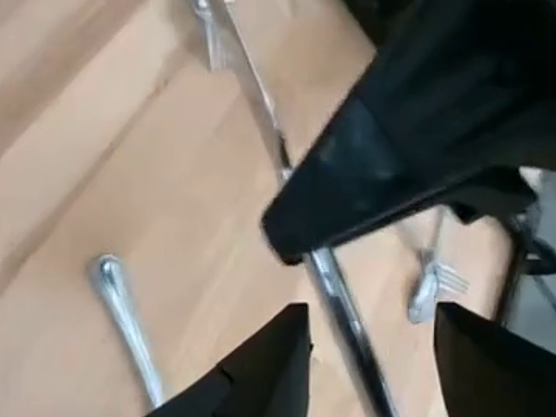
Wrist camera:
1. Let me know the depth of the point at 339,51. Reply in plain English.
Looking through the camera, the point at 339,51 is about 19.4 inches away.
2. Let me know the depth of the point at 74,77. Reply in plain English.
Looking through the camera, the point at 74,77 is about 13.2 inches away.
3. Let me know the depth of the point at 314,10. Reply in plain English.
Looking through the camera, the point at 314,10 is about 18.7 inches away.
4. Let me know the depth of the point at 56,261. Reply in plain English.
Looking through the camera, the point at 56,261 is about 12.5 inches away.
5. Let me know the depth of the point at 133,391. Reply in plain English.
Looking through the camera, the point at 133,391 is about 13.3 inches away.
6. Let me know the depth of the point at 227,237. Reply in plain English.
Looking through the camera, the point at 227,237 is about 15.5 inches away.
